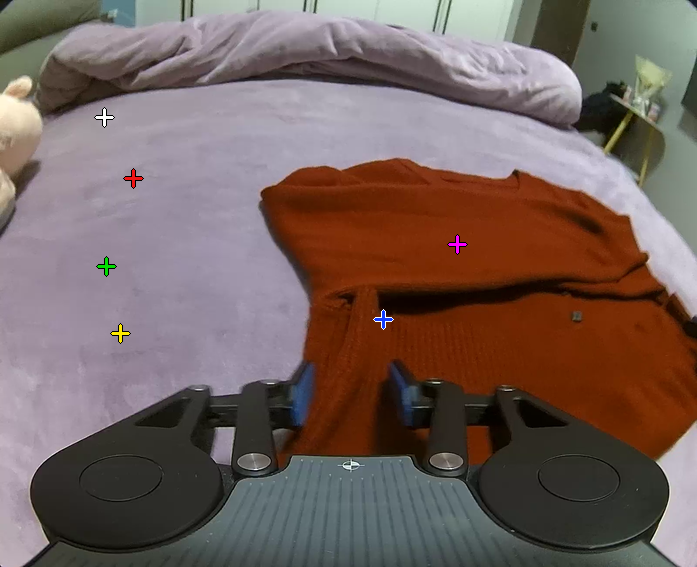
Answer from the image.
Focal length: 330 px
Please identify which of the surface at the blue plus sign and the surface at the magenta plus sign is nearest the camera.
the surface at the blue plus sign
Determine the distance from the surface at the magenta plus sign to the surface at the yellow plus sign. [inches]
about 10.0 in
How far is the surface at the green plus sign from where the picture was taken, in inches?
about 8.4 in
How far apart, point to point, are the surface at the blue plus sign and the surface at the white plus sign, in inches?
about 27.0 in
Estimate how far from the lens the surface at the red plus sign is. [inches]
about 11.8 in
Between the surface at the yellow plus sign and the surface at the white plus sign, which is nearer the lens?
the surface at the yellow plus sign
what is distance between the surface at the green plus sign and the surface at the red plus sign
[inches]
about 5.9 in
